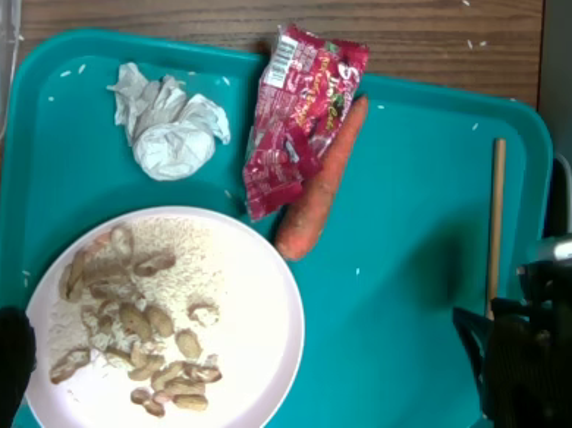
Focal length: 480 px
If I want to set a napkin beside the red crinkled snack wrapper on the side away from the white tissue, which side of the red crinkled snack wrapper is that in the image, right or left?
Right.
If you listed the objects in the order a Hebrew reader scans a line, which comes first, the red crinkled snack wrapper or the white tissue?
The red crinkled snack wrapper.
